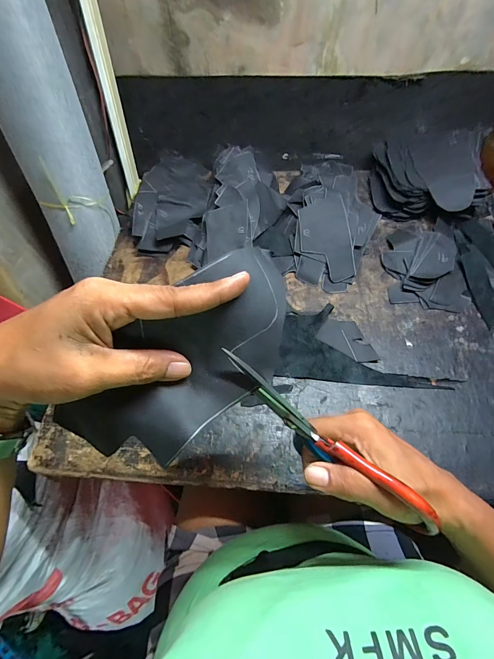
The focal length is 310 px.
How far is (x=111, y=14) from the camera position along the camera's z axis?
0.521 metres

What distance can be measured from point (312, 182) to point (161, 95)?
1.158 ft

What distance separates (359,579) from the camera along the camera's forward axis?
0.679ft

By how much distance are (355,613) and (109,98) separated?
2.480ft

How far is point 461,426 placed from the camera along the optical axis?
0.383 meters

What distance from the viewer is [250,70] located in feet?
1.873

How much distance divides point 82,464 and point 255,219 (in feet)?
1.443

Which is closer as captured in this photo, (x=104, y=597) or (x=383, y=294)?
(x=383, y=294)

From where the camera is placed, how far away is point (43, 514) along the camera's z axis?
52.2 cm

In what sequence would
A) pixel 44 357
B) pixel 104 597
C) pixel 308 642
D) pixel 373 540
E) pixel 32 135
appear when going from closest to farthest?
1. pixel 44 357
2. pixel 308 642
3. pixel 373 540
4. pixel 32 135
5. pixel 104 597

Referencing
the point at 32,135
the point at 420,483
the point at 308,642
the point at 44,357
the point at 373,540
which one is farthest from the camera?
the point at 32,135

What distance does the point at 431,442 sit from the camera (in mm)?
374

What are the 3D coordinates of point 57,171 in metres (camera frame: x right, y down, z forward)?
(-0.291, -0.241, 0.469)

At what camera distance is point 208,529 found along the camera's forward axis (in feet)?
1.323

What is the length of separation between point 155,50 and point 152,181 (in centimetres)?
23.7

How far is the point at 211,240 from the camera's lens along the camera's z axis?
51.3cm

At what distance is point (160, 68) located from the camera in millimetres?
583

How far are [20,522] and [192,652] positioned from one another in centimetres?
45.2

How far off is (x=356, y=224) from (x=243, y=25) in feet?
1.275

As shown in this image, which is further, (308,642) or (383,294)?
(383,294)

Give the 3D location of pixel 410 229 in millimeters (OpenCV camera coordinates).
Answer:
(289, -175, 539)

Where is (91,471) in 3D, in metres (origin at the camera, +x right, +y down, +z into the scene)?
(-0.190, 0.173, 0.373)

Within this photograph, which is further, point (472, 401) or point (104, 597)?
point (104, 597)
